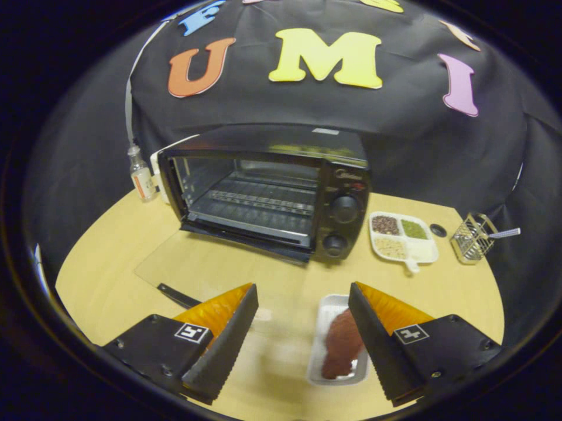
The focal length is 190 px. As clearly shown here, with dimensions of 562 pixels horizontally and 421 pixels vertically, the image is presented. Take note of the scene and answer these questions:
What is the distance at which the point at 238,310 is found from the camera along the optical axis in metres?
0.102

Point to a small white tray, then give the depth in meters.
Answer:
(321, 344), 0.171 meters

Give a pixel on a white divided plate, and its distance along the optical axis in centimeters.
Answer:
[422,251], 28.1 centimeters

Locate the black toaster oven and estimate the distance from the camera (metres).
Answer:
(278, 192), 0.425 metres

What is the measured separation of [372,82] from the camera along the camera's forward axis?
38.5cm

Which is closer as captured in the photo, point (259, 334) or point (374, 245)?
point (259, 334)

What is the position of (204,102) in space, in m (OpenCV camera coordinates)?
(-0.299, -0.446, 0.532)

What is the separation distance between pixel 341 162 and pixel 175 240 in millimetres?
360

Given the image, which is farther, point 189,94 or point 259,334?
point 189,94

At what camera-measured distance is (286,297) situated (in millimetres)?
249

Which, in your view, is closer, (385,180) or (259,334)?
(259,334)

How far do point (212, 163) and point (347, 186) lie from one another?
315mm

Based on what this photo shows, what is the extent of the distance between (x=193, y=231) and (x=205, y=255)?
59 mm

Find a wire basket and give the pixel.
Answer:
(472, 237)

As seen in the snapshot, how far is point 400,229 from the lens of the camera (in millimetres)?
343

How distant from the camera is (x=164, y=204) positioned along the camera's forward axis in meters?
0.471

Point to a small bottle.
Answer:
(141, 175)

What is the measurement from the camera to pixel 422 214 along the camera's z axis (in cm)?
40.1

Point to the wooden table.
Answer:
(103,257)

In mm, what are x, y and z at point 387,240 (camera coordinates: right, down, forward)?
(204, 68, 319)

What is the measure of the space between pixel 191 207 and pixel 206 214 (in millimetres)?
39

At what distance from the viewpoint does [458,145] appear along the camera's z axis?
0.381 meters

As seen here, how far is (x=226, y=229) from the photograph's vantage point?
1.088 feet
